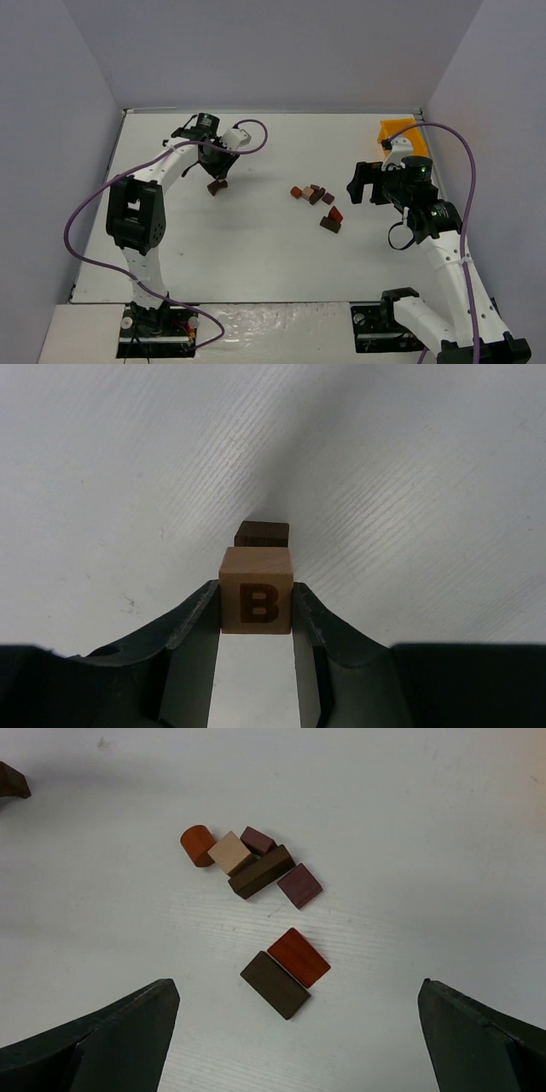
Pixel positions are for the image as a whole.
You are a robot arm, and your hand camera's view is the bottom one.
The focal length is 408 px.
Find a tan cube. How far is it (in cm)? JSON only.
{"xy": [230, 852], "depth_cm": 36.2}
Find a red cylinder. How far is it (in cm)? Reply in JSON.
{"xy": [197, 846], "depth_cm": 37.1}
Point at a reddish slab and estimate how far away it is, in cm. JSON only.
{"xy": [299, 957], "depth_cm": 34.7}
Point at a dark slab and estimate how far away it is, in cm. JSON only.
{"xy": [274, 985], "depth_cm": 35.3}
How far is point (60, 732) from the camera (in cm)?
45.0
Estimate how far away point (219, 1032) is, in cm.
37.0
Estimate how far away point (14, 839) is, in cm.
44.0
